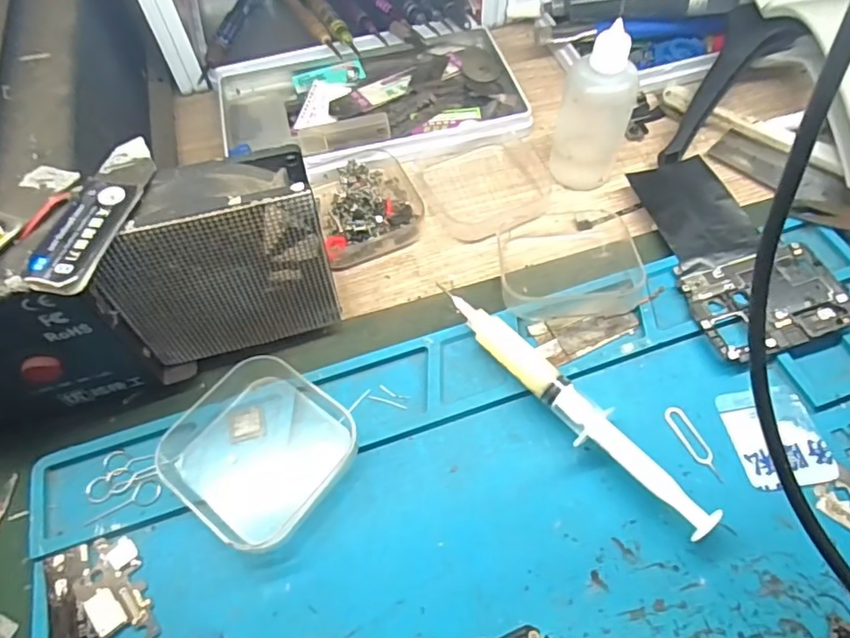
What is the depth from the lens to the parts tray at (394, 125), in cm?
33.9
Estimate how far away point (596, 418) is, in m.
0.221
